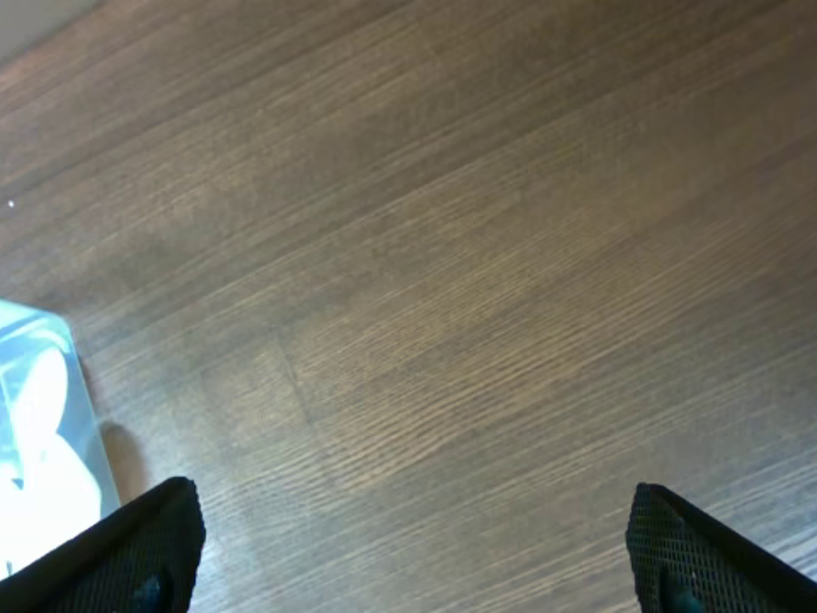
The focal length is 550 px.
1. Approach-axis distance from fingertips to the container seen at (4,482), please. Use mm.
180 millimetres.
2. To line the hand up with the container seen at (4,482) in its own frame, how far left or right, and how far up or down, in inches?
9.7 inches left, 6.4 inches down.
